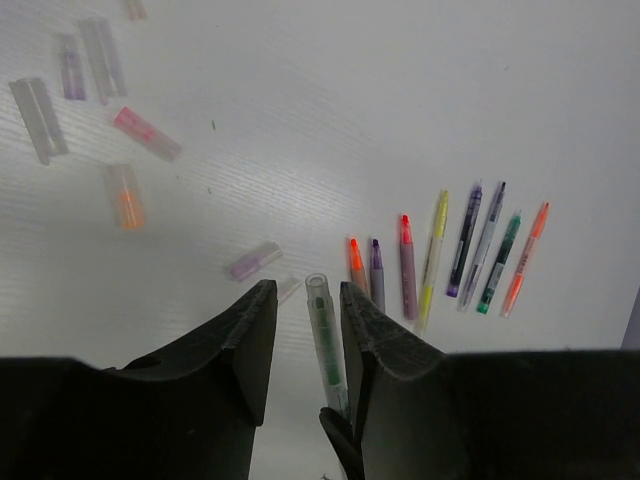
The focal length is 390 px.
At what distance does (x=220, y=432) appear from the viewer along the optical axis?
6.8 cm

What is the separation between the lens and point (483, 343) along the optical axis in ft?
1.45

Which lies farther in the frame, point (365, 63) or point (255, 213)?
point (365, 63)

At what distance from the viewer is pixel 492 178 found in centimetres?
40.4

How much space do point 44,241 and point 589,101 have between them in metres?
0.57

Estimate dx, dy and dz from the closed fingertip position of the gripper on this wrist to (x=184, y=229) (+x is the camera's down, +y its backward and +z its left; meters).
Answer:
(-0.027, -0.110, 0.086)

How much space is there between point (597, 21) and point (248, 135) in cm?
45.2

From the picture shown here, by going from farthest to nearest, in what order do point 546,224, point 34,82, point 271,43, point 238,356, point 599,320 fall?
point 599,320 → point 546,224 → point 271,43 → point 34,82 → point 238,356

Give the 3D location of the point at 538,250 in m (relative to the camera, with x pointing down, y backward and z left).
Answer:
(0.006, -0.466, -0.259)

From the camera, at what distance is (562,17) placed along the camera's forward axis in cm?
41.8

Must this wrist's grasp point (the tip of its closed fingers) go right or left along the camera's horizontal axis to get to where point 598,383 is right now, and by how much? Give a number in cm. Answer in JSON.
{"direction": "right", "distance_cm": 2.9}

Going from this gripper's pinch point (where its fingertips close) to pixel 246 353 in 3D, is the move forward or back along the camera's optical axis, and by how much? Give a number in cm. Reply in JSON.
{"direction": "back", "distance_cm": 6.1}

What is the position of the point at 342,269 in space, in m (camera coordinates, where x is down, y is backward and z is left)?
(0.020, -0.329, -0.016)

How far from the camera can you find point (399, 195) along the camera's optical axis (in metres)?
0.35

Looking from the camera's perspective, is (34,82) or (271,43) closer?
(34,82)

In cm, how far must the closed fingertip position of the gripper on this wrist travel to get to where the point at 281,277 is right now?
15.5

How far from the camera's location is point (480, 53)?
1.203 ft

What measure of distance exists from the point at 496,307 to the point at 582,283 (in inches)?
7.21

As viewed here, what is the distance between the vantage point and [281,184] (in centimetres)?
28.9

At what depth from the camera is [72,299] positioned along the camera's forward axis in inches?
9.20

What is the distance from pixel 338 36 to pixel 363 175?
4.19 inches

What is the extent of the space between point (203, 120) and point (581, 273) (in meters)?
0.52

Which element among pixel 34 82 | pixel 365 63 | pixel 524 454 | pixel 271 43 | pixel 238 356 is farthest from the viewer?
pixel 365 63

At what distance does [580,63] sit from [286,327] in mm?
448

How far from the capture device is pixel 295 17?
273mm

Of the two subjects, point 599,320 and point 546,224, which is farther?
point 599,320

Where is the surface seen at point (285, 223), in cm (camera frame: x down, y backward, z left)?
(-1.7, -29.6, 2.8)
